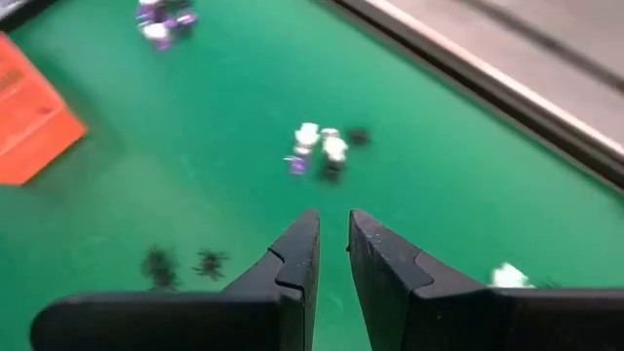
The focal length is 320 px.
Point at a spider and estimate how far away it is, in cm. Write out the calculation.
Location: (209, 268)
Opposite edges: (207, 275), (213, 252)
Size in pixels = √((213 - 207)² + (275 - 252)²) = 24 px
Physical size ≈ 2.2 cm
Distance from the camera = focal length × physical size / size in pixels = 320 × 2.2 / 24 = 29.3 cm
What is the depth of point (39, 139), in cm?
31.8
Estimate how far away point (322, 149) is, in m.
0.337
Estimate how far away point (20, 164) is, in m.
0.322
